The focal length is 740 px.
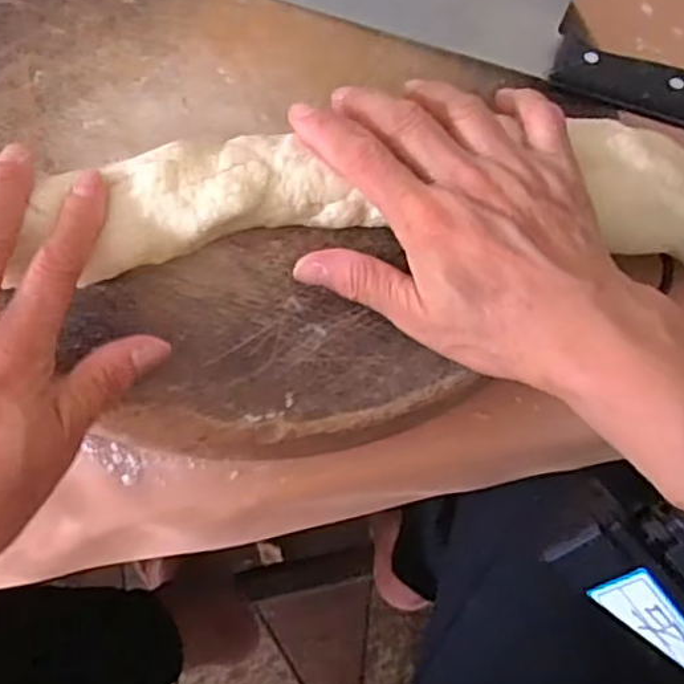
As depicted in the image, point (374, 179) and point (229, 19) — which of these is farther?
point (229, 19)

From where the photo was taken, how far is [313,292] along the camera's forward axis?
0.316 metres

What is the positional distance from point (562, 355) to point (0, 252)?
20.8cm

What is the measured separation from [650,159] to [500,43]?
11.0cm

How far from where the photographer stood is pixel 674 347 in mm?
266

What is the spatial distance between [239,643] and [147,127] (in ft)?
1.882

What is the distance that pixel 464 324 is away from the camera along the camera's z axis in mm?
281

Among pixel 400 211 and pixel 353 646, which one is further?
pixel 353 646

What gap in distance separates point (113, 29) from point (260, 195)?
0.149 metres

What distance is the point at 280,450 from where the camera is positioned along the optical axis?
30.5cm

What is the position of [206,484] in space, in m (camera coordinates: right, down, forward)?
(-0.058, 0.060, 0.320)

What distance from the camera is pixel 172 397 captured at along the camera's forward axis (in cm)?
29.1

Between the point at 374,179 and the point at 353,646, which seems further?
the point at 353,646

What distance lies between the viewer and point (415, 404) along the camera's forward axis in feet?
1.009

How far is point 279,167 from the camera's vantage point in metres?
0.297

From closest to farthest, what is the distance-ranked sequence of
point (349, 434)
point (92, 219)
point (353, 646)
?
point (92, 219) → point (349, 434) → point (353, 646)

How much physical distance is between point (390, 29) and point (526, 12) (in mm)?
72

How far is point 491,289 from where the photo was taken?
0.277 meters

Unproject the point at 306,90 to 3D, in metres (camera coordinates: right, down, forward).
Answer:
(-0.017, -0.124, 0.355)

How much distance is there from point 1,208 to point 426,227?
160 mm

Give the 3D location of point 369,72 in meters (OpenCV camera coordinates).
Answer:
(0.013, -0.136, 0.363)

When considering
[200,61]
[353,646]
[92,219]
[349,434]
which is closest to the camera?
[92,219]

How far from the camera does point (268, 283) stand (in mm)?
316
